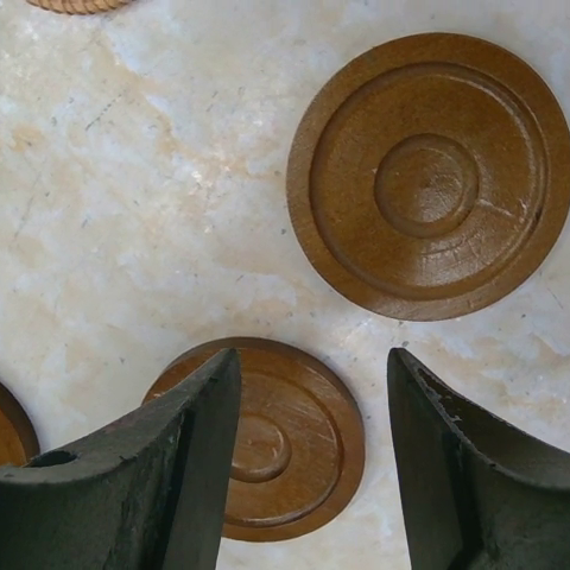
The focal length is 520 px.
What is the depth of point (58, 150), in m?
0.21
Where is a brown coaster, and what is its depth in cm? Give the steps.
Position in the image: (432, 157)
Endpoints: (431, 33), (431, 320)
Size in the image = 320 - 33 = 287 px
Real size ≈ 10.9 cm
Depth = focal length · real size / size in the image = 520 · 10.9 / 287 = 19.7 cm
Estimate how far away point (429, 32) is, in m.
0.19
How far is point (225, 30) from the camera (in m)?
0.19
